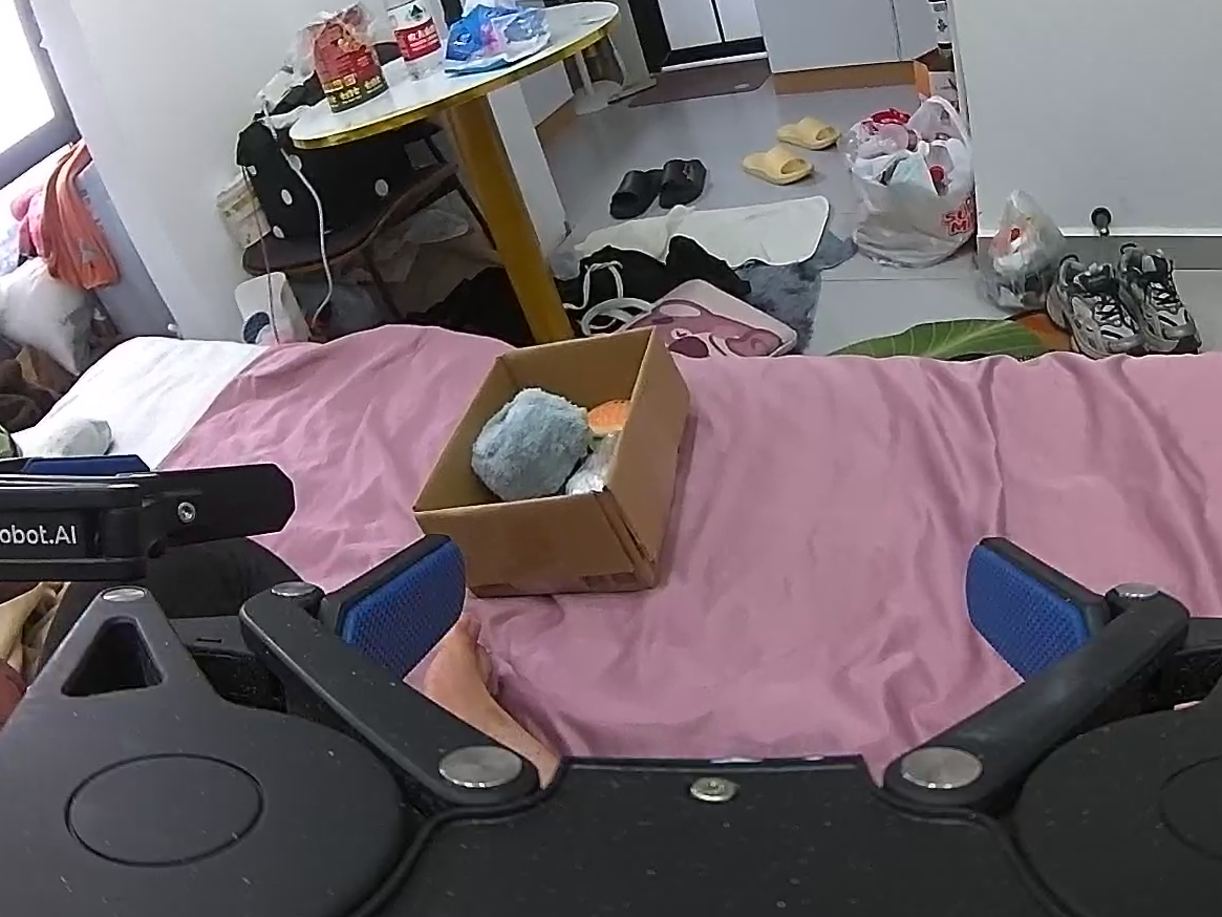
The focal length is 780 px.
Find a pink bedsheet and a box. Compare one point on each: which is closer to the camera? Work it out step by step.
Pink bedsheet: at (838, 487), depth ≈ 52.0 cm
Box: at (564, 544), depth ≈ 45.6 cm
Comparison: 45.6 < 52.0
Closer: box
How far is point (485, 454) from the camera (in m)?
0.517
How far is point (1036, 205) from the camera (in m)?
1.236
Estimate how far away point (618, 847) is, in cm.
4.7
